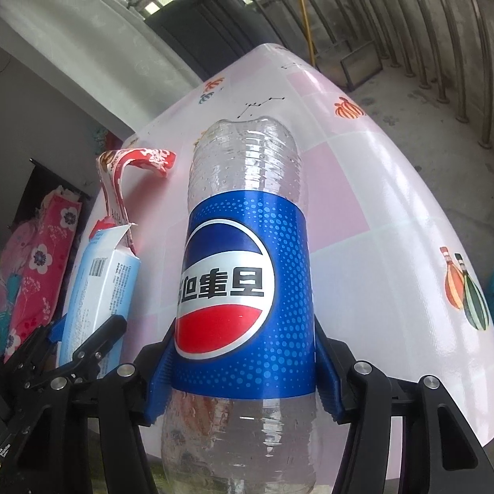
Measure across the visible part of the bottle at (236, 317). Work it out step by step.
Actual size ≈ 5.5 cm
Opposite edges: (176, 320), (313, 315)
Size in pixels = √((313 - 176)² + (320 - 315)²) = 137 px
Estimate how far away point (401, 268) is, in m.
0.117
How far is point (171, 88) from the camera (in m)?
0.778
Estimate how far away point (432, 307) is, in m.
0.099
